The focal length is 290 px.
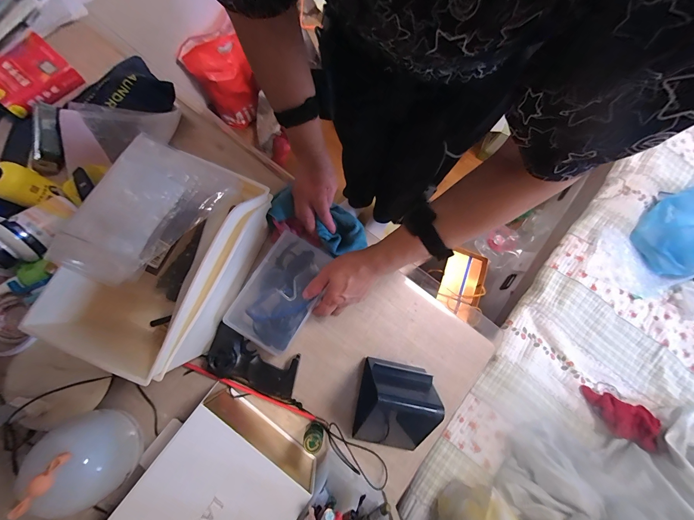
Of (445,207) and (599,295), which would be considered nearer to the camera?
(445,207)

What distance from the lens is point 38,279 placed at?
454 millimetres

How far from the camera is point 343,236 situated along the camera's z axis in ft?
1.673

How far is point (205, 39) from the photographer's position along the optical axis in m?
1.042

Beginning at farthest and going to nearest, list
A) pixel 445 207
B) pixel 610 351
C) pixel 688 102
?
pixel 610 351 > pixel 445 207 > pixel 688 102

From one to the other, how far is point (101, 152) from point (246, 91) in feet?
2.971

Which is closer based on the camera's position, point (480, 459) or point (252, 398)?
point (252, 398)

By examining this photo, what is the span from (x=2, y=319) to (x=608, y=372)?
4.490 ft

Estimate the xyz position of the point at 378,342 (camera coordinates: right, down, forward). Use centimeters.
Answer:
(5.4, 14.3, 50.6)

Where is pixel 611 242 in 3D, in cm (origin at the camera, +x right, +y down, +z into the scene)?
(80.8, -5.2, 89.0)

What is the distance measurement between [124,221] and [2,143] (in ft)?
1.659

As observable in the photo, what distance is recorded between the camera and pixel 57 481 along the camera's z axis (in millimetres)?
346

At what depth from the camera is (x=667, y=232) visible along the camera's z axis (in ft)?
2.770

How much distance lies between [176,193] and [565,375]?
3.316ft

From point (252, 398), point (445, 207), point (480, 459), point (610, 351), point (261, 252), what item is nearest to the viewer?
point (445, 207)

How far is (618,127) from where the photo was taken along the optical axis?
194mm

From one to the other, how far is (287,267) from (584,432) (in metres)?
0.885

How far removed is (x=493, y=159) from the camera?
317 mm

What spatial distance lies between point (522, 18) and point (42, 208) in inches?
25.36

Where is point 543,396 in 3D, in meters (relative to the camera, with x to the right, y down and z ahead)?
(0.525, 0.365, 0.778)

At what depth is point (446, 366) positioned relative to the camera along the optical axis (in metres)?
0.497

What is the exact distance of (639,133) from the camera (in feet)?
0.618
